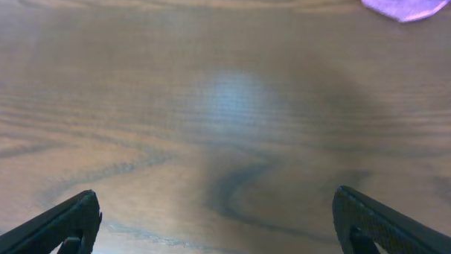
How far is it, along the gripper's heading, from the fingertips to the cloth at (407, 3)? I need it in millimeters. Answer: 202
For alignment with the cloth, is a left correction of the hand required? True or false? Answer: false
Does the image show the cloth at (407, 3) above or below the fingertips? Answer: above
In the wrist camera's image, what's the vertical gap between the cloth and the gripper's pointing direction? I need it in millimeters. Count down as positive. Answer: -77
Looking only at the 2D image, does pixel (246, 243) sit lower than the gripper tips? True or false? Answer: true
